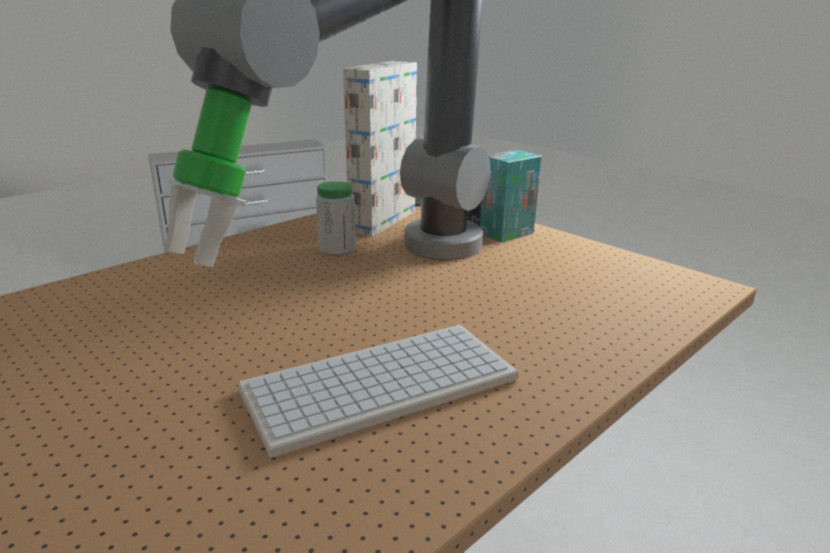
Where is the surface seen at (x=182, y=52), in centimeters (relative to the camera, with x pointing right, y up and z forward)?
(-25.6, 24.7, 67.6)

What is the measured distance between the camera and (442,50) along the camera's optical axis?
966 mm

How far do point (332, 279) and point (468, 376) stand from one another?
0.359m

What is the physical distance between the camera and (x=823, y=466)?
1989 millimetres

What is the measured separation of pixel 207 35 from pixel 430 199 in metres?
0.502

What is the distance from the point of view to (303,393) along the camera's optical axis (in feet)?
2.215

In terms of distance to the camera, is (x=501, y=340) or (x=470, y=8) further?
(x=470, y=8)

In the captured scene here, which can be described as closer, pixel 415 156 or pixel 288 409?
pixel 288 409

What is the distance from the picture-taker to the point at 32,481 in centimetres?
57.1

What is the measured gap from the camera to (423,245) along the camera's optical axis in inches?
41.97

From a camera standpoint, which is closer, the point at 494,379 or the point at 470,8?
the point at 494,379

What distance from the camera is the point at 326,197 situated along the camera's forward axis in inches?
40.83

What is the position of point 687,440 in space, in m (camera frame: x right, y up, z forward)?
(0.933, -0.560, 2.098)

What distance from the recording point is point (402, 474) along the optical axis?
1.922 ft

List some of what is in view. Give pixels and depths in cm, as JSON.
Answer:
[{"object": "jar", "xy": [335, 218], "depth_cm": 104.8}, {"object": "box", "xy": [379, 141], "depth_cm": 112.1}]

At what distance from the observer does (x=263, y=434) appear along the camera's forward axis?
2.027 ft

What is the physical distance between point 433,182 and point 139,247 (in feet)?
10.167

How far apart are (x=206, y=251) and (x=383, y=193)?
0.546 m
